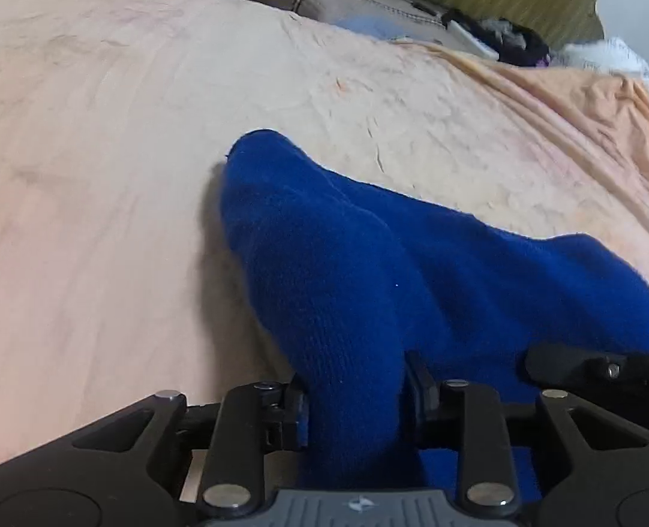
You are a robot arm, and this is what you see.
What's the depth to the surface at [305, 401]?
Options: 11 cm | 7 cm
11 cm

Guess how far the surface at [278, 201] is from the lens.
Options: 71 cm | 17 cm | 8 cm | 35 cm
17 cm

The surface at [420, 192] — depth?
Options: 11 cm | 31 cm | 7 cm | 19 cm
31 cm

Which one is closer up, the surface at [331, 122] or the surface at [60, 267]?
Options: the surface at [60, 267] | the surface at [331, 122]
the surface at [60, 267]

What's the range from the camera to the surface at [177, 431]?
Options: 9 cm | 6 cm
9 cm

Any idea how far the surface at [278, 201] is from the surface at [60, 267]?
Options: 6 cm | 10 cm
10 cm

